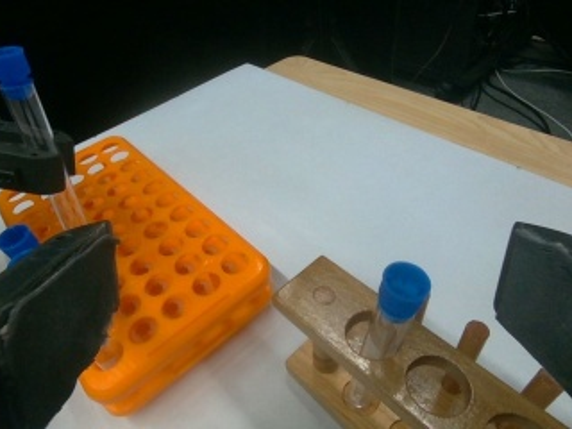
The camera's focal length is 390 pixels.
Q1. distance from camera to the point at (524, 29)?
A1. I'd estimate 70.2 in.

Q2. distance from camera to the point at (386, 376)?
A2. I'd estimate 6.0 in.

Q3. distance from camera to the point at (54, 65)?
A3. I'd estimate 34.0 in.

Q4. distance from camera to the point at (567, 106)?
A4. I'd estimate 60.5 in.

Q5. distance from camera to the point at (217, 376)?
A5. I'd estimate 9.6 in.

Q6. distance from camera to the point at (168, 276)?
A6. I'd estimate 9.6 in.

